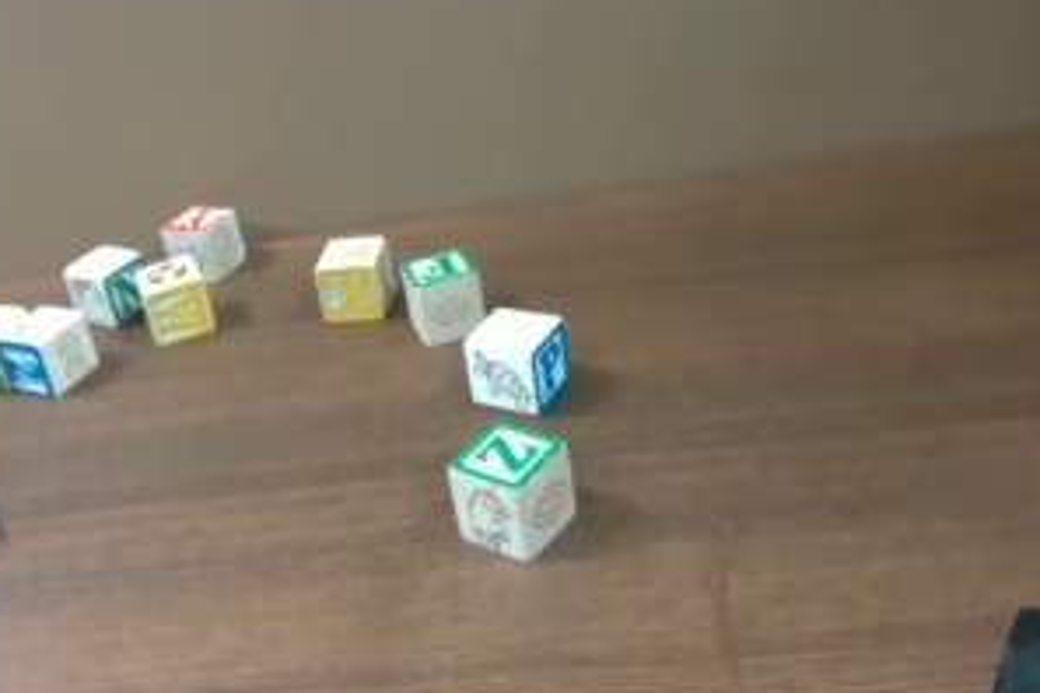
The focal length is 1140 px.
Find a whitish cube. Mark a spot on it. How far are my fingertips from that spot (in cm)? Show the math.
Where the fingertips would meet: at (445, 662), depth: about 9.5 cm
Whitish cube: at (516, 341), depth: about 44.3 cm
Ahead = object depth - fingertip depth = 44.3 - 9.5 = 34.8 cm
Right of the fingertips: about 2.7 cm
Down from the fingertips: about 0.2 cm
Straight-line distance = sqrt(ahead^2 + right^2 + down^2) = sqrt(34.8^2 + 2.7^2 + 0.2^2) = 34.9 cm
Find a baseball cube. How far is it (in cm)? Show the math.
Pixel: (509, 470)
Edges: (512, 425), (512, 558)
Apparent span = 558 - 425 = 133 px
Real span: about 4.3 cm
Depth = focal length * real span / apparent span = 1140 * 4.3 / 133 = 36.9 cm
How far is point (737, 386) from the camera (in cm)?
44.4
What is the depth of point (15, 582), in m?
0.407
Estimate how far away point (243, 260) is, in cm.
61.9
